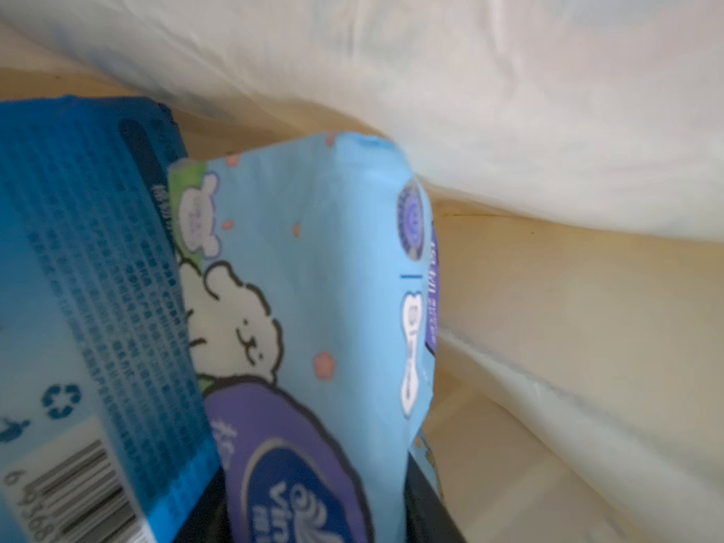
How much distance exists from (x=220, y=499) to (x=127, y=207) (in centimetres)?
6.9

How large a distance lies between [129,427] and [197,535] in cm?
3.4

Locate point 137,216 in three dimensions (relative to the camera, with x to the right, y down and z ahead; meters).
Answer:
(-0.059, -0.014, 0.086)

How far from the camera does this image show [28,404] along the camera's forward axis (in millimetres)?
69

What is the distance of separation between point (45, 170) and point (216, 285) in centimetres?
4.9

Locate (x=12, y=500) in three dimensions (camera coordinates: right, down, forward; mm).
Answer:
(-74, 45, 67)

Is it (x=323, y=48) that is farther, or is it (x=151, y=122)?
(x=151, y=122)

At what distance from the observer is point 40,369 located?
7.1 centimetres

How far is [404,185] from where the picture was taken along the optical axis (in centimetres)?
6.8

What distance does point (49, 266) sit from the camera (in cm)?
7.2

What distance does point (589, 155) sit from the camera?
6.9 cm

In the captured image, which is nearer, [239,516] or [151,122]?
[239,516]

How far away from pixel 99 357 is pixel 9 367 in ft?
0.053

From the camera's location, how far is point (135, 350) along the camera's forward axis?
0.083m

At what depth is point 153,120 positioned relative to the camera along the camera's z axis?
0.304 feet

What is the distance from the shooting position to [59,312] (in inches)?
2.89

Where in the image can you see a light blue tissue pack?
(313,311)
